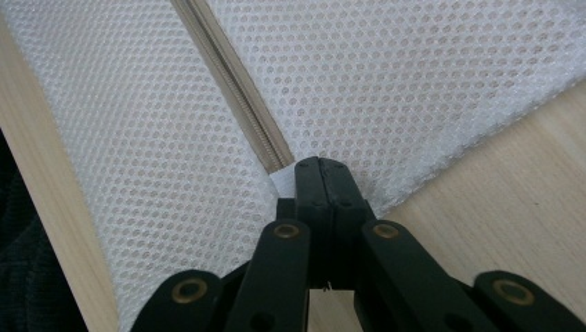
camera to the zipper at (230,78) longer than camera to the spot at pixel (324,165)? True or false?
true
Between the spot at pixel (42,38) and the zipper at (230,78), what's the distance? (Unit: m) Roughly is fine. Reply in plain English.
Straight-line distance, the spot at pixel (42,38) to the zipper at (230,78): 0.10 m.
Taking 0.3 m as the threshold, is the spot at pixel (178,183) beyond it from the camera? True or false?
false
i need the depth for the spot at pixel (42,38)
(Unit: m) Roughly is fine. Reply in plain English.
From where the picture was taken, the spot at pixel (42,38) is about 0.15 m away.
How far away from the viewer does the spot at pixel (436,100) sit? (Unit: m) Roughly is fine. Reply in plain English.
The spot at pixel (436,100) is at a depth of 0.11 m.
Let me know the depth of the spot at pixel (553,155). (Unit: m) Roughly is fine. Reply in plain English.
The depth of the spot at pixel (553,155) is 0.10 m.
